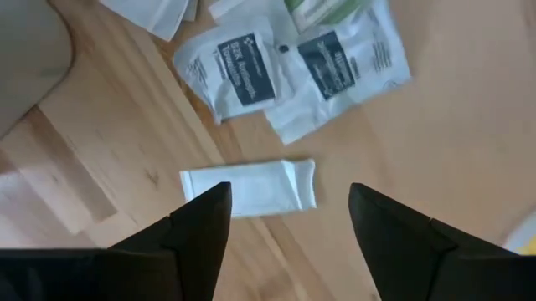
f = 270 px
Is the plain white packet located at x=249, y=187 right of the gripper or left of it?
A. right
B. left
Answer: B.
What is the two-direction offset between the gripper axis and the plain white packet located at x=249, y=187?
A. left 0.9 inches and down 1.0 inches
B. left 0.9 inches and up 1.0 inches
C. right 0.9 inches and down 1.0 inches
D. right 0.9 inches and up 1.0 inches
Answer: A.
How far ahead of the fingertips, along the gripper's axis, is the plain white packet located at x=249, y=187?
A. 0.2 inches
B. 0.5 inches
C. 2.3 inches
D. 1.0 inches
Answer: C.
